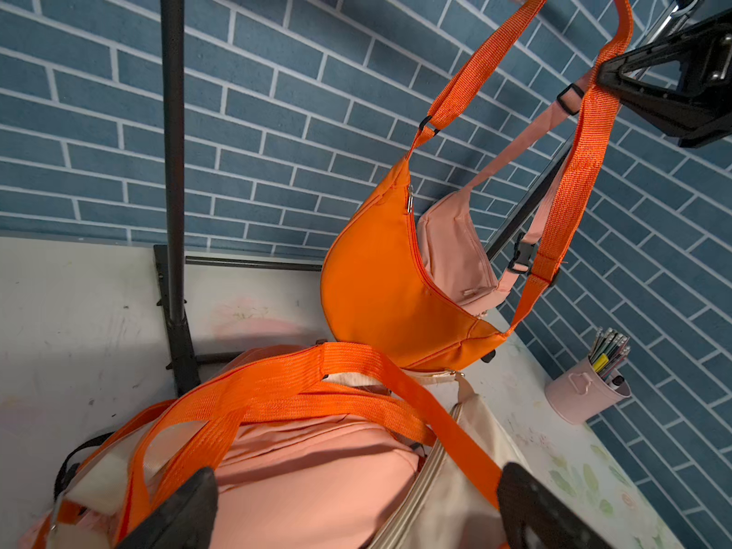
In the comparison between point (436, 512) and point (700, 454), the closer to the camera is point (436, 512).
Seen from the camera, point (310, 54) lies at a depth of 43.5 cm.
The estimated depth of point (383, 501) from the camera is 24.6 cm.
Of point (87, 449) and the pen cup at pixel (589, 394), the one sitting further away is the pen cup at pixel (589, 394).
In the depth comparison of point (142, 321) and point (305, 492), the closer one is point (305, 492).
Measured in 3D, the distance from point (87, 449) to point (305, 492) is 23.9 cm.
